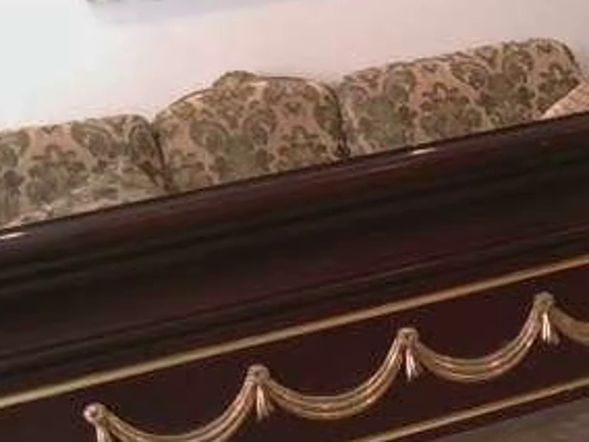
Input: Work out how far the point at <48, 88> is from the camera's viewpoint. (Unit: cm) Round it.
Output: About 261 cm.
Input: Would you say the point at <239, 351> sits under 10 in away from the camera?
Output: Nope.
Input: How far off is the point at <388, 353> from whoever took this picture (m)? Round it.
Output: About 0.57 m.
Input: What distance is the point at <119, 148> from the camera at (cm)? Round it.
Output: About 232 cm.
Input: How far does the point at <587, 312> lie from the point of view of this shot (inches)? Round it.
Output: About 23 in.
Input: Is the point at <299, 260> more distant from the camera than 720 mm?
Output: Nope.
